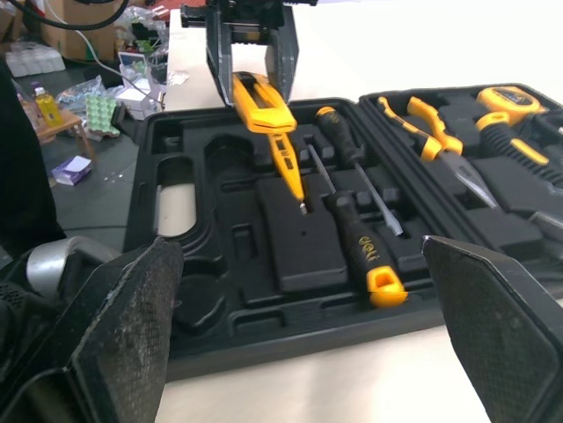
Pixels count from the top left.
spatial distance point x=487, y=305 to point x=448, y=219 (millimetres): 158
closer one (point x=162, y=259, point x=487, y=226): point x=162, y=259
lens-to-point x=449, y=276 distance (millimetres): 85
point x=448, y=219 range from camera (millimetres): 214
